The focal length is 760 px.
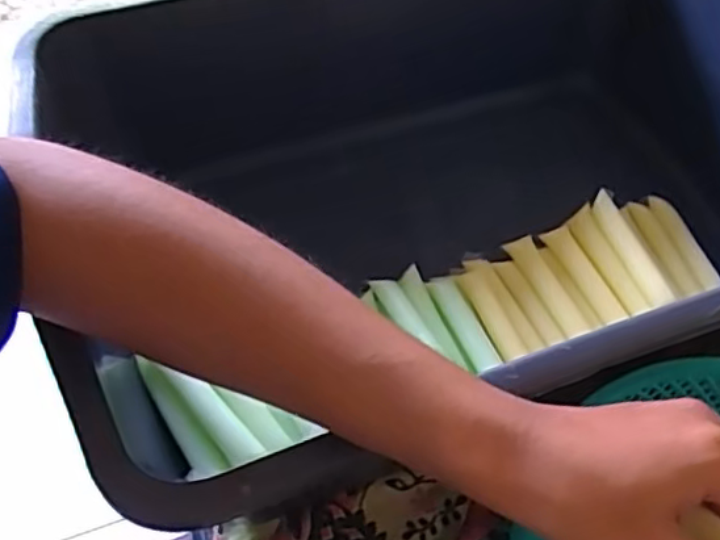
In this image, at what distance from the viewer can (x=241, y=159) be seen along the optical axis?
2.095 ft

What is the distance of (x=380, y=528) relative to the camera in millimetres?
461

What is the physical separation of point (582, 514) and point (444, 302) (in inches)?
10.88

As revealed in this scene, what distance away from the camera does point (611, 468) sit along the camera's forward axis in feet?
0.914

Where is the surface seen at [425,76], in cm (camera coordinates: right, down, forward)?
(5.6, -16.0, 63.7)

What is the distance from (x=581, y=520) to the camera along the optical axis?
0.279 meters

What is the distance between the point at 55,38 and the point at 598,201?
0.396m

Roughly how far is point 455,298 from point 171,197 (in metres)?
0.261

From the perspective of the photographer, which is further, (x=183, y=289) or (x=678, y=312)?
(x=678, y=312)

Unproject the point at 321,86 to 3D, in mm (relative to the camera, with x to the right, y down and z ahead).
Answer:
(-29, -147, 626)

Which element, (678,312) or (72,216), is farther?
(678,312)

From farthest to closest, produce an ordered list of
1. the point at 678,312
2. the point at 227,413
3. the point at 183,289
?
the point at 227,413, the point at 678,312, the point at 183,289

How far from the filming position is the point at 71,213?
1.088ft

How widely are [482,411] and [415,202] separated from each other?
386 millimetres

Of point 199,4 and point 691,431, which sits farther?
point 199,4

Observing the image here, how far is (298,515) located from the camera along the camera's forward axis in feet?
1.518

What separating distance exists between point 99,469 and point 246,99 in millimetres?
354

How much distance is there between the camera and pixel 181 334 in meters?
0.336

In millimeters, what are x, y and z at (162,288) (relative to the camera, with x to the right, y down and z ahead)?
(-82, 8, 331)

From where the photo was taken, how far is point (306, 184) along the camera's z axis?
0.657 metres

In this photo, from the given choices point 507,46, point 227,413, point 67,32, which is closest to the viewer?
point 227,413

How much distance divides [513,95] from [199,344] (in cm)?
41.6

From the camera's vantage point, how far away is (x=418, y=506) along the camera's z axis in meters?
0.467
